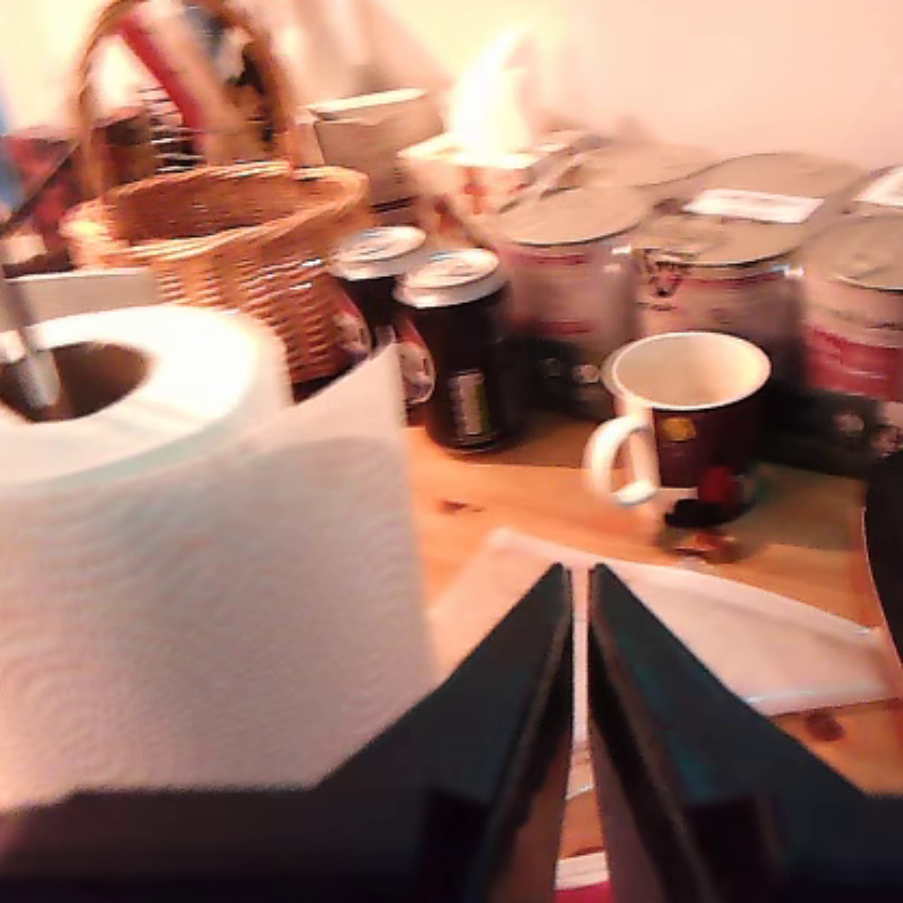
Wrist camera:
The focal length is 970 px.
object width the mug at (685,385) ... 7.2 cm
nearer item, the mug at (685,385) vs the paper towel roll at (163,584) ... the paper towel roll
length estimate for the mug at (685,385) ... 10.4 cm
